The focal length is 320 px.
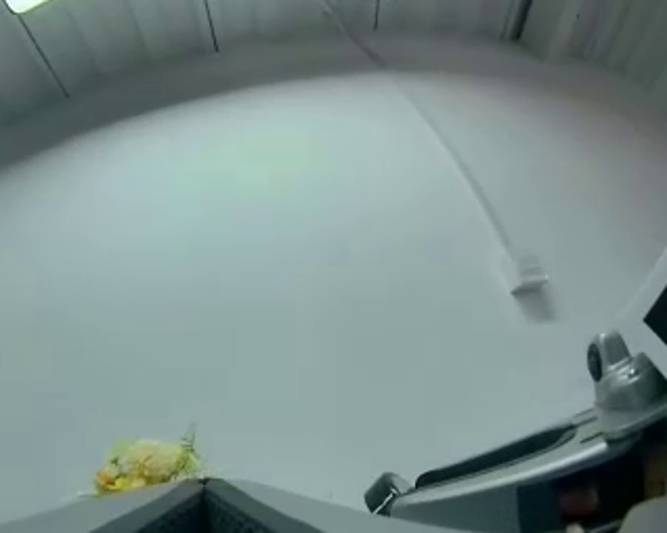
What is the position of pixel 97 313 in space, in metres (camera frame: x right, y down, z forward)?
(-0.519, 0.092, 0.567)

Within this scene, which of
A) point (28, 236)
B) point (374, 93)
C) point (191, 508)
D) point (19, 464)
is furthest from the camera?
point (374, 93)

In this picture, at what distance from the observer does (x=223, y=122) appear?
935mm

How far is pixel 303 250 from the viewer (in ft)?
2.324

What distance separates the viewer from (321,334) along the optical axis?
615 mm

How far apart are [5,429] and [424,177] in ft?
3.965

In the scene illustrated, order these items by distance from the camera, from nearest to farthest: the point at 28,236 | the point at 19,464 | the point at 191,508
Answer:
the point at 191,508 → the point at 19,464 → the point at 28,236

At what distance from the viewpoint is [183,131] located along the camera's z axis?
911mm

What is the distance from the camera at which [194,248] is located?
684 millimetres

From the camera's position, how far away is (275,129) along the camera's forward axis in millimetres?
926

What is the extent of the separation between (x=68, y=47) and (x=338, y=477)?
69.37 inches

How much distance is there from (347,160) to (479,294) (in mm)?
454

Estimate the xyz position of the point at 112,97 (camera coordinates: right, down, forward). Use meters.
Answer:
(-0.820, -0.751, 1.038)

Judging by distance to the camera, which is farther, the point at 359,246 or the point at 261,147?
the point at 261,147

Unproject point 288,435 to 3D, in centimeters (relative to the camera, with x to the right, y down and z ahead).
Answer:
(-6.3, 29.4, 50.9)

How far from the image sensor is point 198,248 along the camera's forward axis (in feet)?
2.249

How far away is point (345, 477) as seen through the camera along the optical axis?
1.601 feet

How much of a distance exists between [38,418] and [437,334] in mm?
866

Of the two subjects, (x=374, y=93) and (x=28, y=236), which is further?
(x=374, y=93)

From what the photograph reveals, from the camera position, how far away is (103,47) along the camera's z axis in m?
1.009

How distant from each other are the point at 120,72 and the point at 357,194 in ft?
4.007

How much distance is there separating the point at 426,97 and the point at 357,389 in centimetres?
96.2

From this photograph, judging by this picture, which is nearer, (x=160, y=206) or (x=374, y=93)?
(x=160, y=206)
